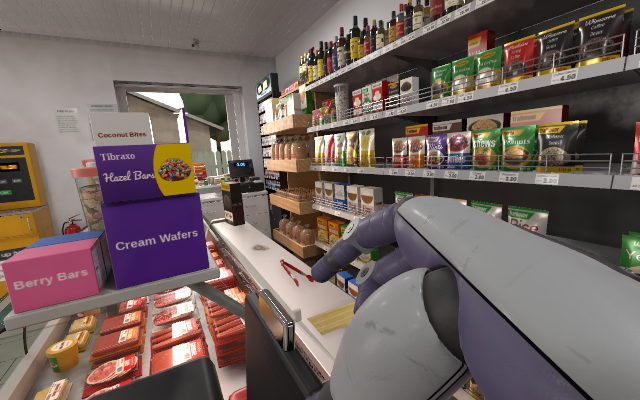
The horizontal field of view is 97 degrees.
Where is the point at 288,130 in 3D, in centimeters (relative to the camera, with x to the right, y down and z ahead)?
(-29.7, -65.6, 268.9)

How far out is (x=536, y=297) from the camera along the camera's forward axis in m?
0.054

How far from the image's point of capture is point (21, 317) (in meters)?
0.368

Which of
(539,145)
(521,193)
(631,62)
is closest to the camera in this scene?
(631,62)

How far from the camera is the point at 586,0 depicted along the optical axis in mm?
1087

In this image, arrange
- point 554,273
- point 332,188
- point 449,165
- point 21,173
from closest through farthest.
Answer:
point 554,273
point 449,165
point 332,188
point 21,173

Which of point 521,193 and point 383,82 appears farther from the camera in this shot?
point 383,82

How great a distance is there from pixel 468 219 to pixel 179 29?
152.28 inches

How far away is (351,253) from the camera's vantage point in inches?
7.11

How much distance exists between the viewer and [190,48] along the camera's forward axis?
11.959ft

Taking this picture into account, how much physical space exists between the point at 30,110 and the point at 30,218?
1190mm

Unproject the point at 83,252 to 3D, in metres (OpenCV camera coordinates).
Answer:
(-0.328, 0.073, 0.395)

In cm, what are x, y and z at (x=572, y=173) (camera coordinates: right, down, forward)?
(80.7, -8.5, 91.1)

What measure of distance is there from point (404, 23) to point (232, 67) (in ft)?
10.368

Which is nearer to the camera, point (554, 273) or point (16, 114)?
point (554, 273)

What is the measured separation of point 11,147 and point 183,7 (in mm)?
2221

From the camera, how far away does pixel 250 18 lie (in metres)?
2.949

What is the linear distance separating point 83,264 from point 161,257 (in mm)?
95

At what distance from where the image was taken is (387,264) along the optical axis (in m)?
0.160

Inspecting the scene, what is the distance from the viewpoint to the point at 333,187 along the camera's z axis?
2263 mm

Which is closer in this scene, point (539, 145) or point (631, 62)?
point (631, 62)

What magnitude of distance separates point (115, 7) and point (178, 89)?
129.1cm

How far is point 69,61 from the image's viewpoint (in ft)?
10.288
